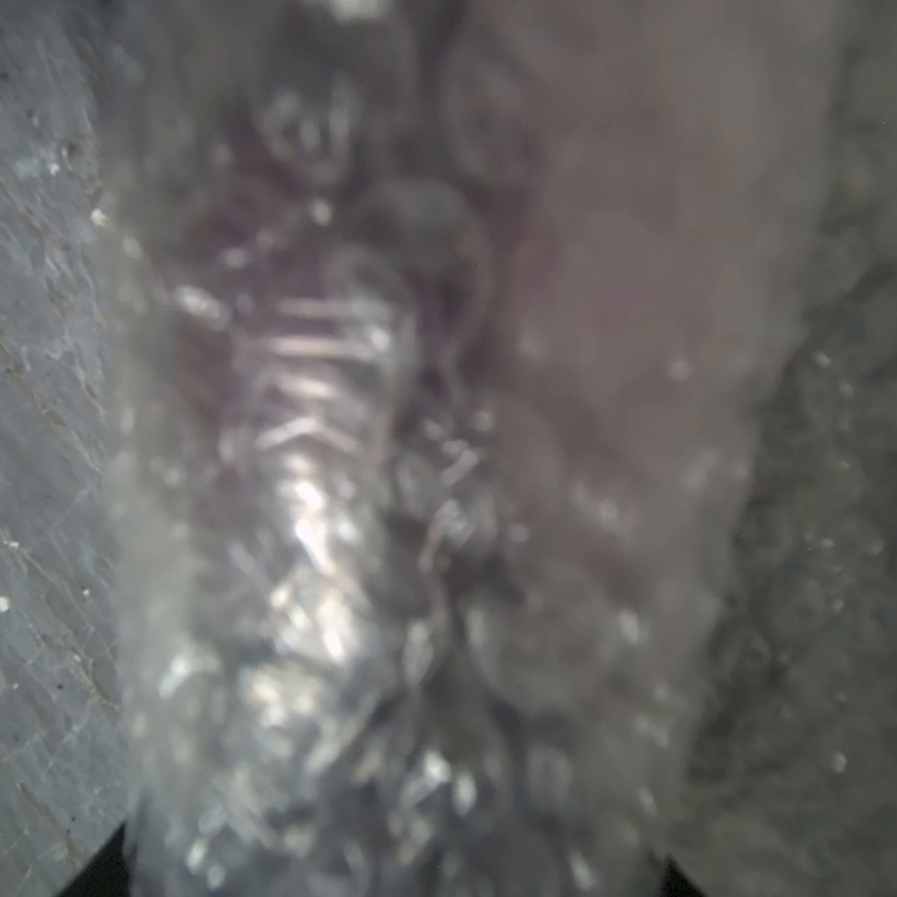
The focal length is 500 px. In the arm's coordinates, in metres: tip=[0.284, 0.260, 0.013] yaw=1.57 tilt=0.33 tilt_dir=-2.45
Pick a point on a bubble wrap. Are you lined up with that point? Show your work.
Bubble wrap: at (336, 717)
Where the gripper would land: (400, 707)
Gap right in the image: about -0.004 m
Gap up in the image: about 0.018 m
Image right, in the arm's axes = (cos(yaw), sin(yaw)) = (cos(1.57), sin(1.57)) = (0.001, 1.000)
Image up, in the arm's axes = (-sin(yaw), cos(yaw)) = (-1.000, 0.001)
Move = gap right * image right + gap up * image up = -0.004 * (0.001, 1.000) + 0.018 * (-1.000, 0.001) = (-0.018, -0.004) m
Goal = tip + move = (0.284, 0.260) + (-0.018, -0.004) = (0.266, 0.256) m
Distance to move = sqrt((-0.018)^2 + (-0.004)^2) = 0.018 m
Lined up (within 0.02 m)? 0.018 < 0.02, so yes
